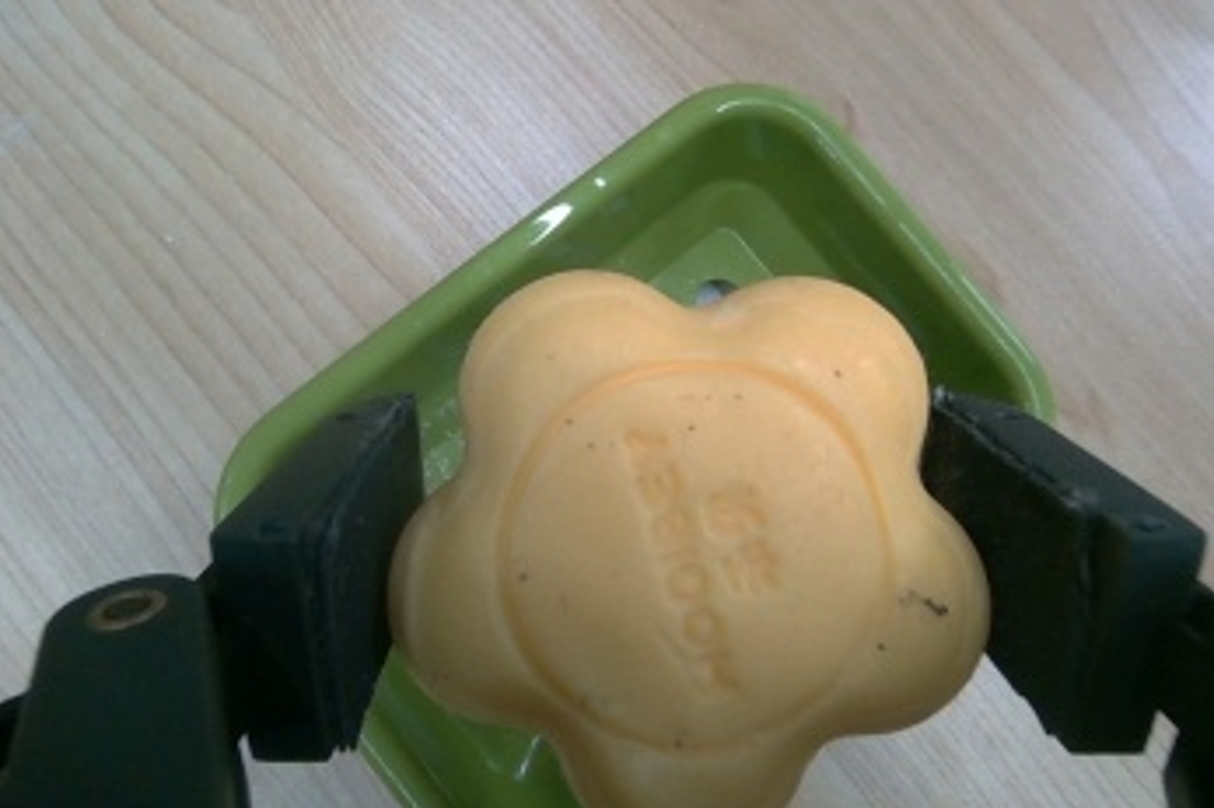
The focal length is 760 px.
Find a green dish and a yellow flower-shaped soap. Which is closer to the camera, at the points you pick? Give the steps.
Green dish: pixel (739, 197), depth ~ 15.3 cm
Yellow flower-shaped soap: pixel (687, 578), depth ~ 6.3 cm
Comparison: 6.3 < 15.3
Closer: yellow flower-shaped soap
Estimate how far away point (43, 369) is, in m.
0.160
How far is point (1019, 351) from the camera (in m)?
0.133
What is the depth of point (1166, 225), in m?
0.177
